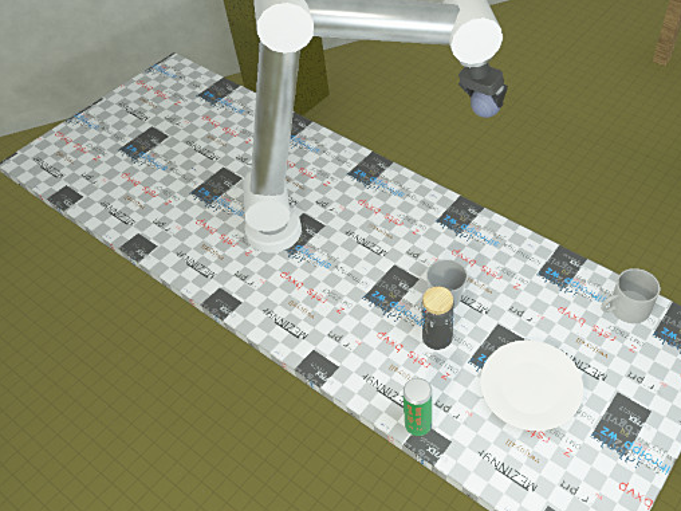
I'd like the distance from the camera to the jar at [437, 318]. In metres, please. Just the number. 1.38
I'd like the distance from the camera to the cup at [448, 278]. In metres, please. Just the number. 1.55
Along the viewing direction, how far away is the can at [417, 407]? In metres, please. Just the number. 1.27
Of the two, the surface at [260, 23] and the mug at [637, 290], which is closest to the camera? surface at [260, 23]
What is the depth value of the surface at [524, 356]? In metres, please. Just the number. 1.43
